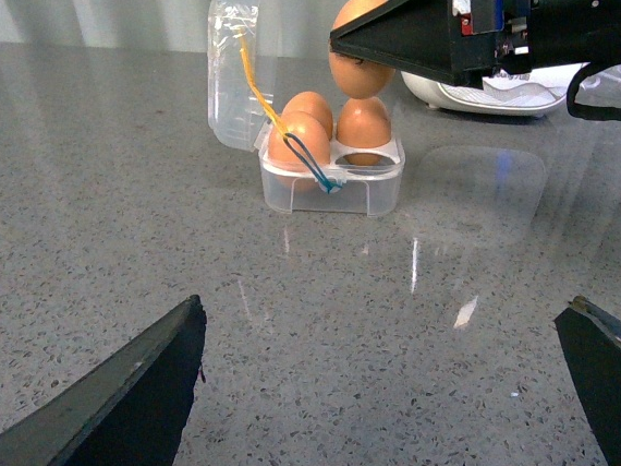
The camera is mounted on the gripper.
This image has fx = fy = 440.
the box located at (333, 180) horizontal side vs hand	left
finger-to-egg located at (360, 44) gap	7 in
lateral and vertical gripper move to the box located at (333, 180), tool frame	left: 1 in / down: 2 in
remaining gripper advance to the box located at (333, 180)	7 in
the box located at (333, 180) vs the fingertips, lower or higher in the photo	higher
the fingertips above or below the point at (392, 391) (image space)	above
